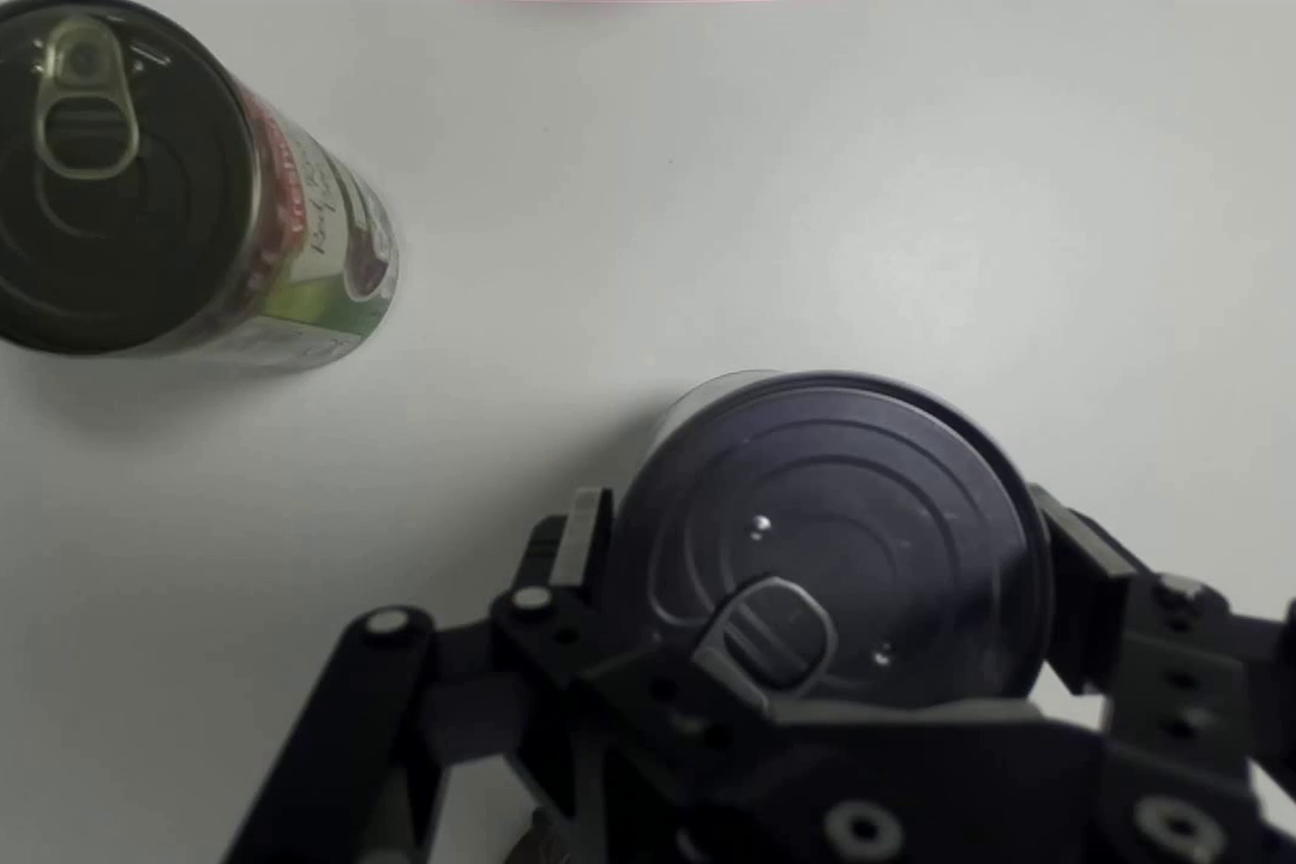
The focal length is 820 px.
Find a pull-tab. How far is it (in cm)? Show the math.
Position in the image: (83, 112)
Endpoints: (36, 100), (130, 95)
Size in the image = √((130 - 36)² + (100 - 95)²) = 94 px
Actual size ≈ 1.8 cm
Distance from the camera = focal length · actual size / size in the image = 820 · 1.8 / 94 = 15.7 cm
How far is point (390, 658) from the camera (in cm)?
10.6
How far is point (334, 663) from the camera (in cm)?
10.4
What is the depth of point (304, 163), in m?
0.195
